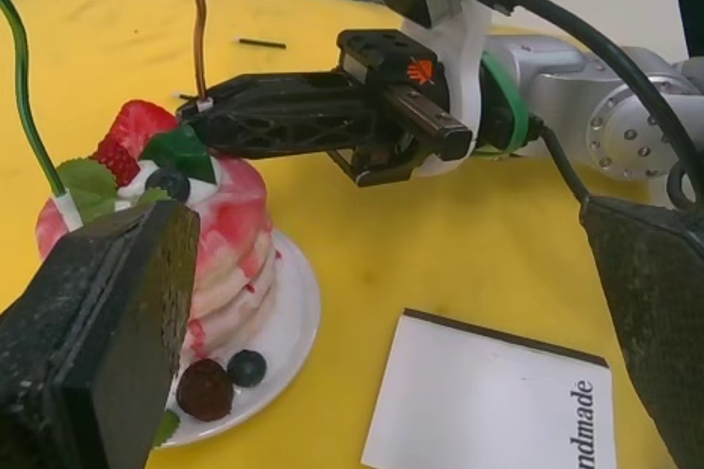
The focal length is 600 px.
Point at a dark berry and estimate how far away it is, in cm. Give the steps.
Location: (246, 367)
Endpoints: (228, 368), (266, 368)
Apparent span = 266 - 228 = 38 px
True span ≈ 1.4 cm
Distance = focal length * true span / apparent span = 600 * 1.4 / 38 = 22.1 cm
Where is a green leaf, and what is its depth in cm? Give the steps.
Location: (175, 148)
Endpoints: (151, 138), (209, 158)
Apparent span = sqrt((209 - 151)^2 + (158 - 138)^2) = 61 px
True span ≈ 2.1 cm
Distance = focal length * true span / apparent span = 600 * 2.1 / 61 = 20.7 cm
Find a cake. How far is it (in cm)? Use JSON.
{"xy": [148, 159], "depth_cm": 19.8}
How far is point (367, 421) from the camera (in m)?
0.219
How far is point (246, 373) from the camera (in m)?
0.217
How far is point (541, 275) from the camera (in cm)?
27.3
